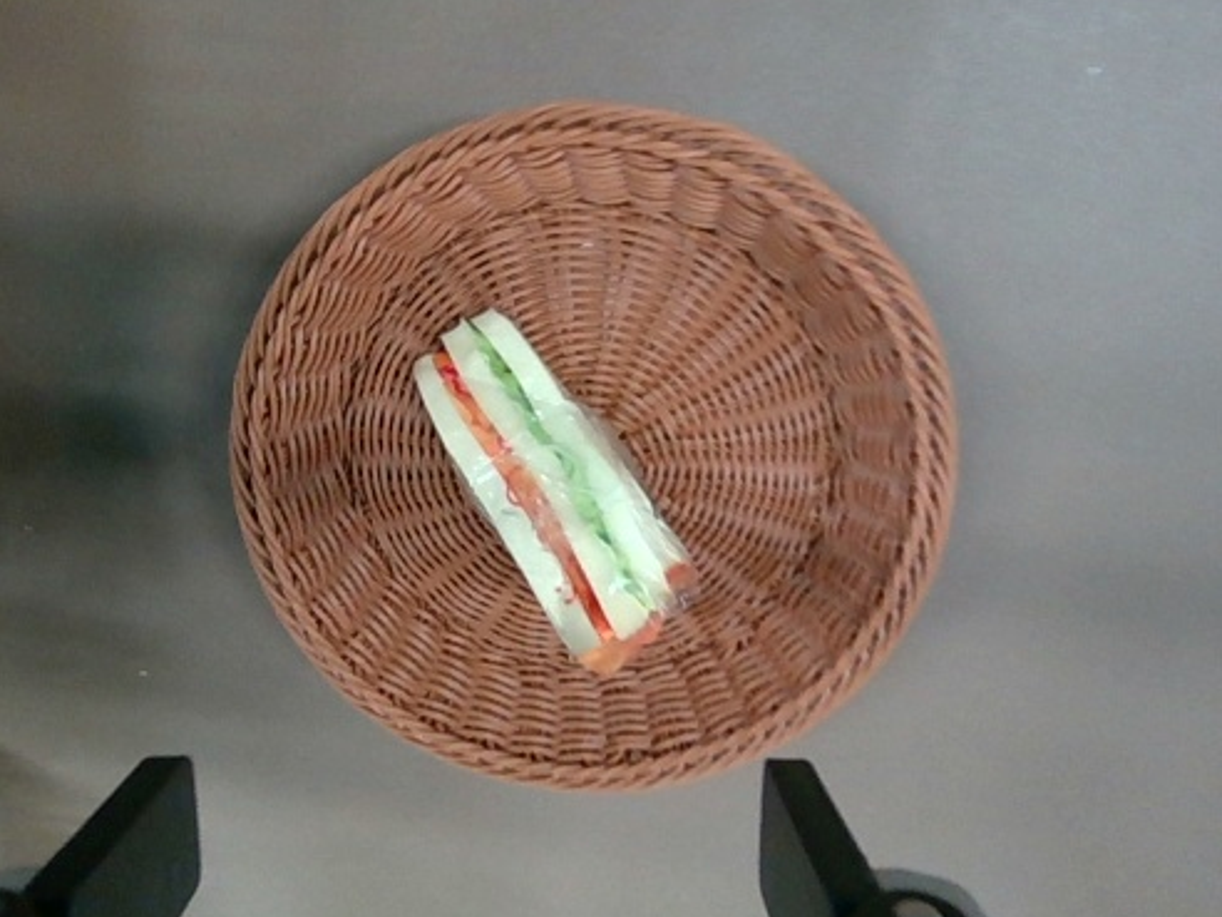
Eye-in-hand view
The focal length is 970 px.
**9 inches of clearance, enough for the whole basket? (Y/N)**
N

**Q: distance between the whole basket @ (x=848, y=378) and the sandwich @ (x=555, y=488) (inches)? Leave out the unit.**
5.4

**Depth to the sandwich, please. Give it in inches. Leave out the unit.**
14.0

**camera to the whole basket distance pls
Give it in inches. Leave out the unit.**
15.8

